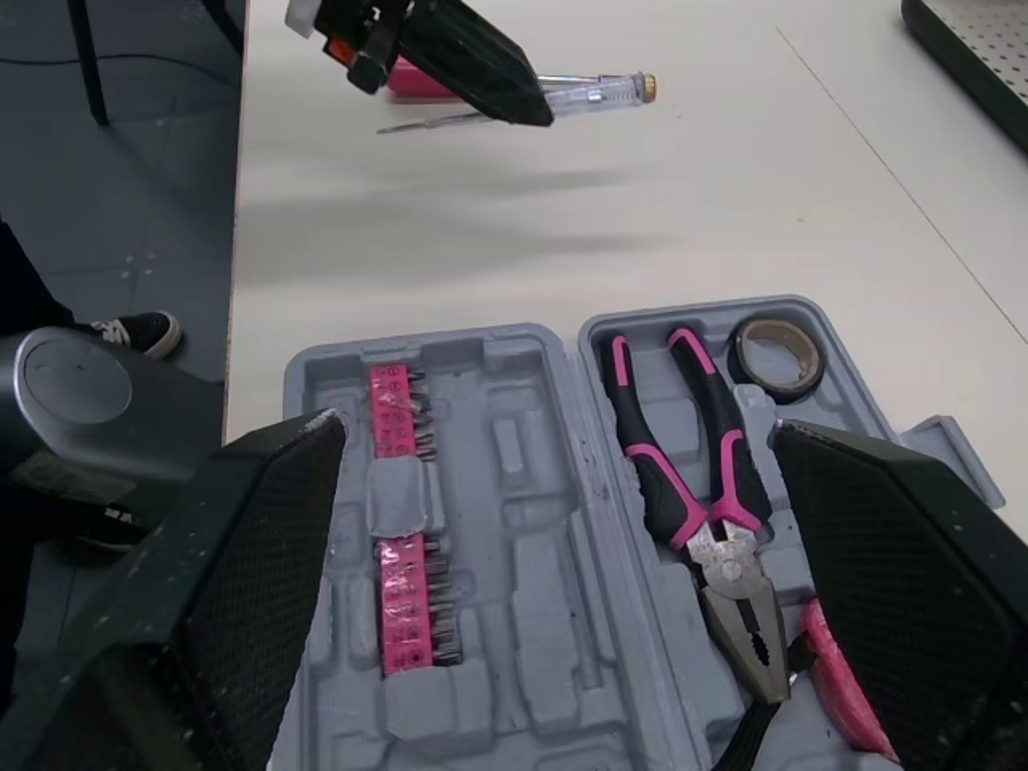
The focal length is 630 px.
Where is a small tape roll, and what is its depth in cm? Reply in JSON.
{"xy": [791, 336], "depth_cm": 29.2}
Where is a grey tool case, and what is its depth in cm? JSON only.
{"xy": [590, 670], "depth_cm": 20.9}
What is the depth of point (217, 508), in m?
0.064
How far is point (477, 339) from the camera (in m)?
0.278
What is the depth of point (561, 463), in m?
0.252
